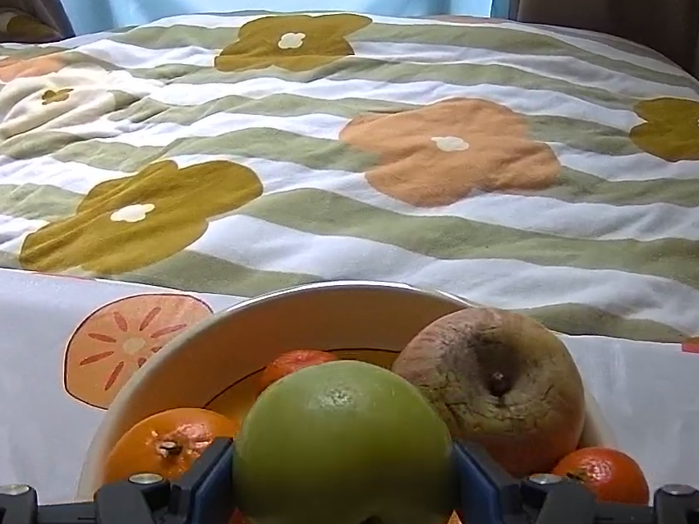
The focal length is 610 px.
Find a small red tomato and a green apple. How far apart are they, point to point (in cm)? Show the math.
Small red tomato: pixel (608, 473), depth ≈ 16.8 cm
Green apple: pixel (342, 473), depth ≈ 11.3 cm
Gap in the image plane ≈ 8.3 cm
Depth gap = 16.8 - 11.3 = 5.5 cm
Straight-line distance = √(gap in the image plane² + depth gap²) = √(8.3² + 5.5²) = 10.0 cm
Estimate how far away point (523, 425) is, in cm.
18.6
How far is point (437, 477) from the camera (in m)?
0.12
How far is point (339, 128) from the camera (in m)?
0.81
